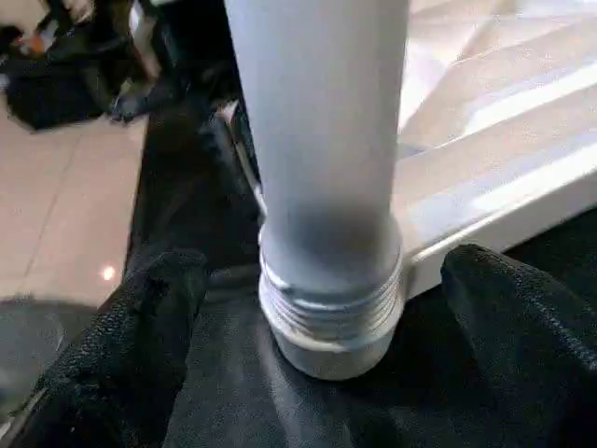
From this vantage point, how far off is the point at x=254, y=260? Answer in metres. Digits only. 0.233
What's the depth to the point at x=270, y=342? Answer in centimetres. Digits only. 19.8
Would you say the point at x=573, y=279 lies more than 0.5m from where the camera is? No.
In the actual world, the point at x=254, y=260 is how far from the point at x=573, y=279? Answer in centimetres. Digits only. 18.9
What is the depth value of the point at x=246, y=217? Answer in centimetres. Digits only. 25.8
